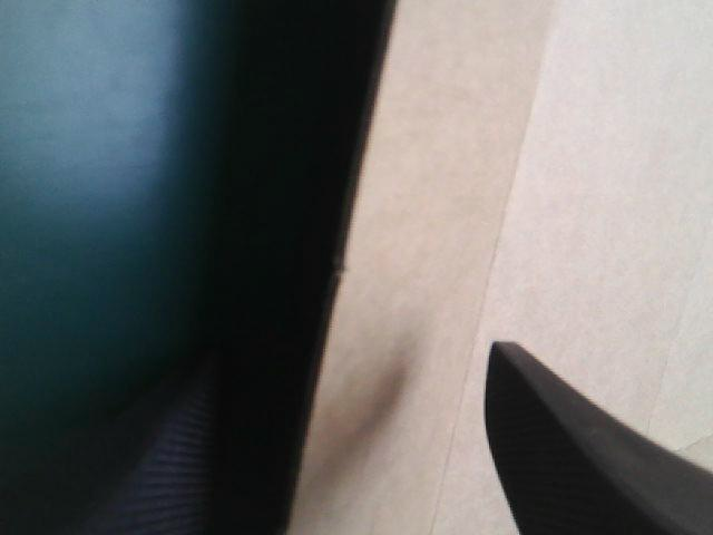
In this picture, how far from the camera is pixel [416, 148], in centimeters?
11.0

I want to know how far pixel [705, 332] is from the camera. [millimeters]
345

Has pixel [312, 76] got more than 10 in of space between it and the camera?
No

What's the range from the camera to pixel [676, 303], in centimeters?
30.4

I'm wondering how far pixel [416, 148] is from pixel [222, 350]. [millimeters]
63

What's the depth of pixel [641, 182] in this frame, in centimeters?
24.2

